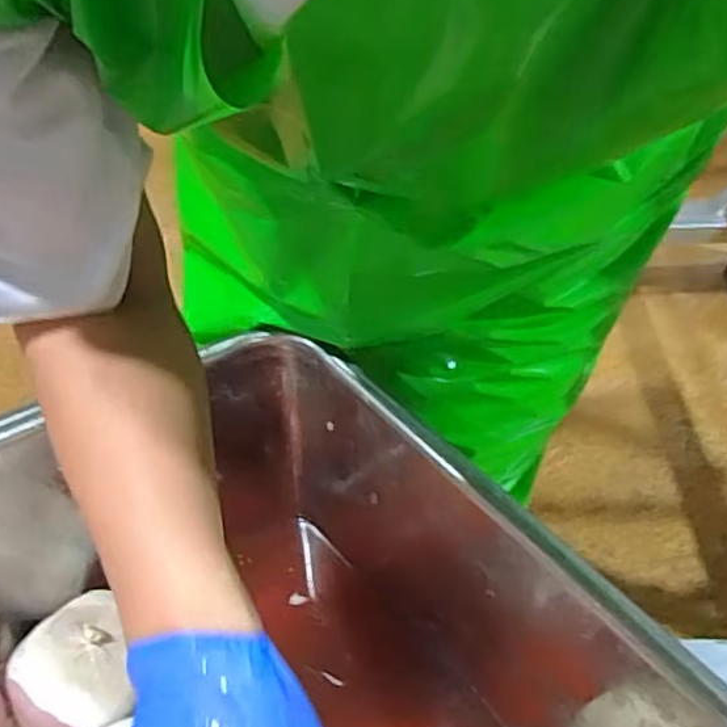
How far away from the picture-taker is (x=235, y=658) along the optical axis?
0.236 m

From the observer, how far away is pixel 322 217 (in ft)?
1.581

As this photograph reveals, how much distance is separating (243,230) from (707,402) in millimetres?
1253

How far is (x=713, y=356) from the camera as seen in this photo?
5.431ft

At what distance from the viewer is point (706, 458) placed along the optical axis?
1.398m

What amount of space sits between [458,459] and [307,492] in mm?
250

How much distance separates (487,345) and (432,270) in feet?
0.318

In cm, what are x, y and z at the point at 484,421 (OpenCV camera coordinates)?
(9.6, 5.5, 62.7)

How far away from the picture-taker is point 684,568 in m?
1.218

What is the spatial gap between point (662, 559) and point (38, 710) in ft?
3.356

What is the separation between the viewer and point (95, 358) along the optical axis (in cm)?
31.0

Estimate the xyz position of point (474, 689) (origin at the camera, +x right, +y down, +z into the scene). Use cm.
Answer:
(9.6, 28.8, 61.9)

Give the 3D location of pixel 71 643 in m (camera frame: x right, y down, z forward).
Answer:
(-0.247, 0.237, 0.568)

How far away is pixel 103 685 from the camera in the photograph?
56.2cm

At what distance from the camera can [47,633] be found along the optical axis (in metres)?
0.582

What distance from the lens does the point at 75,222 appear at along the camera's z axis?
28.0 centimetres
